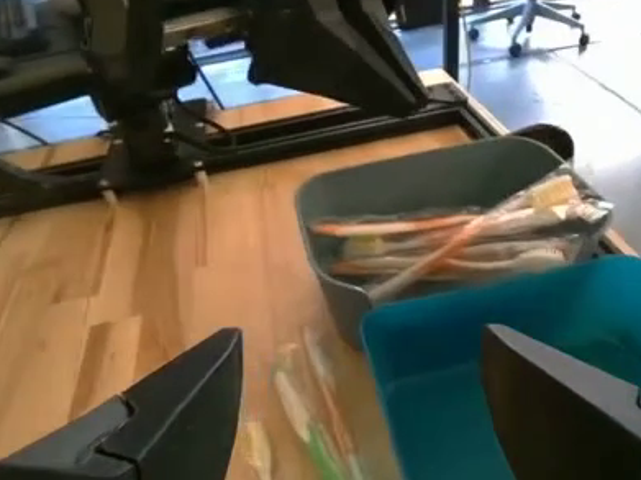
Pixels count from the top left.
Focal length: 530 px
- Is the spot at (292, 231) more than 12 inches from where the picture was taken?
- Yes.
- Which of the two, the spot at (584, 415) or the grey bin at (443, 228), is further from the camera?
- The grey bin at (443, 228).
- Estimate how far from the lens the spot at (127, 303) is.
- Around 18.1 inches.
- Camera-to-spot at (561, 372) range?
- 3.2 inches.
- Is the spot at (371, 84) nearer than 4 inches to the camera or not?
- No.
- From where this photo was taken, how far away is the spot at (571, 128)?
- Depth: 89.2 inches.
